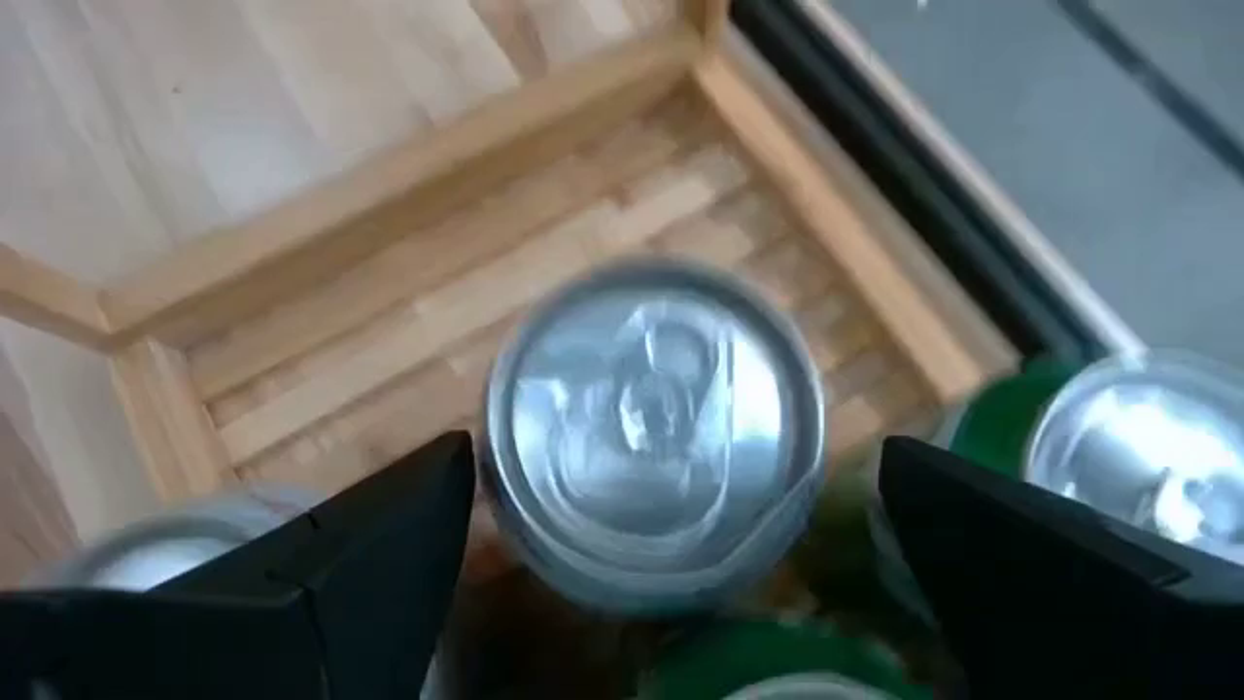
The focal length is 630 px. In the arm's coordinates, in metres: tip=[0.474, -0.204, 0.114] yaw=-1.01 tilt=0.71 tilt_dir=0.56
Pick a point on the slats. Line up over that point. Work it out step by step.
Slats: pixel (486, 253)
Going straight down, the gripper lands at: (694, 457)
Error right in the image ≈ -0.066 m
Error up in the image ≈ 0.097 m
Image right, in the arm's axes = (cos(yaw), sin(yaw)) = (cos(-1.01), sin(-1.01)) = (0.532, -0.847)
Image up, in the arm's axes = (-sin(yaw), cos(yaw)) = (0.847, 0.532)
Move = error right × image right + error up × image up = -0.066 × (0.532, -0.847) + 0.097 × (0.847, 0.532) = (0.047, 0.108) m
Target = tip + move = (0.474, -0.204) + (0.047, 0.108) = (0.521, -0.096) m
Distance to move = √(0.047² + 0.108²) = 0.118 m
Already lined up (within 0.02 m)? 0.118 ≥ 0.02, so no
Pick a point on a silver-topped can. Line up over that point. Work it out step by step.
Silver-topped can: pixel (652, 438)
Going straight down, the gripper lands at: (694, 457)
Error right in the image ≈ -0.008 m
Error up in the image ≈ 0.002 m
Image right, in the arm's axes = (cos(yaw), sin(yaw)) = (cos(-1.01), sin(-1.01)) = (0.532, -0.847)
Image up, in the arm's axes = (-sin(yaw), cos(yaw)) = (0.847, 0.532)
Move = error right × image right + error up × image up = -0.008 × (0.532, -0.847) + 0.002 × (0.847, 0.532) = (-0.003, 0.008) m
Target = tip + move = (0.474, -0.204) + (-0.003, 0.008) = (0.471, -0.196) m
Distance to move = √((-0.003)² + 0.008²) = 0.009 m
Already lined up (within 0.02 m)? 0.009 < 0.02, so yes
